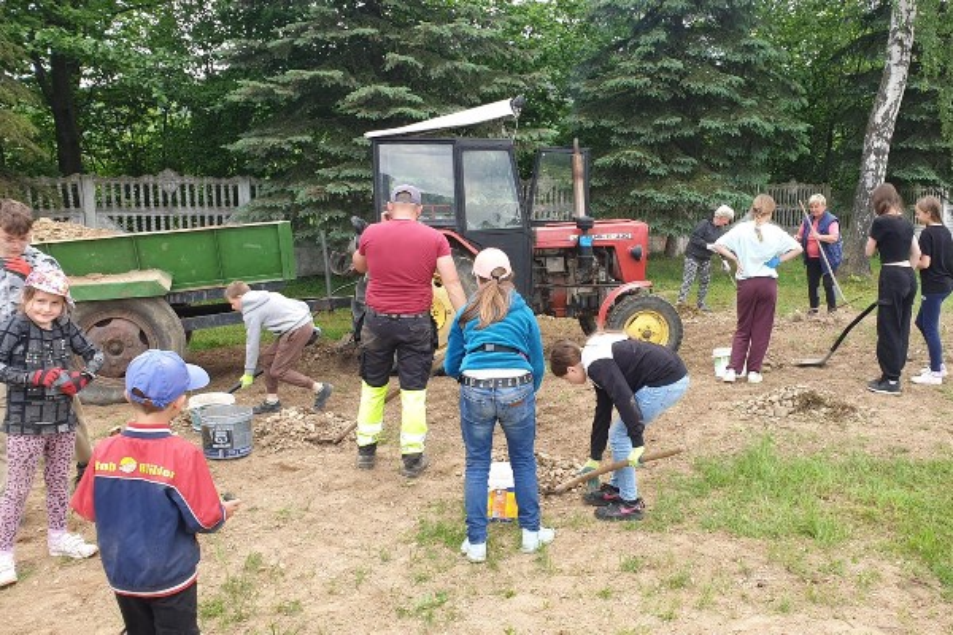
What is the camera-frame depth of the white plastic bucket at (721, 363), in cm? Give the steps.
Opposite edges: (722, 347), (718, 378)
Real span across the line of sight ≈ 30.0 cm
Apparent span = √((722 − 718)² + (378 − 347)²) = 31 px
Focal length ≈ 790 px
Distance from the camera = focal length × real span / apparent span = 790 × 30.0 / 31 = 764.5 cm
